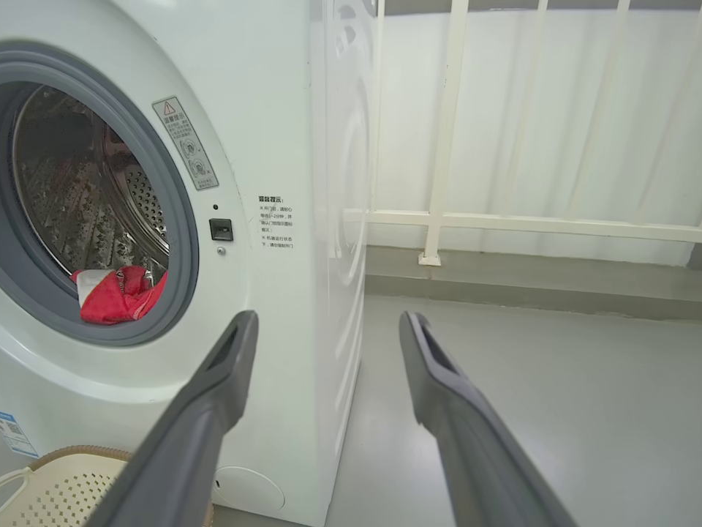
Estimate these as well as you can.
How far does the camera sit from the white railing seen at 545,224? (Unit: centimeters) Estimated at 124.1 centimeters.
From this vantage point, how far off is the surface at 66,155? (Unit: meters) About 0.641 meters from the camera.
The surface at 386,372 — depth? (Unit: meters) Roughly 0.869 meters from the viewpoint.
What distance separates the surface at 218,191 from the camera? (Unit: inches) Its depth is about 13.1 inches.
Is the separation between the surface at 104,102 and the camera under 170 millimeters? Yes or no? No
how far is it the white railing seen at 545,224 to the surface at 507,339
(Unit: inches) About 17.6 inches, straight-line.
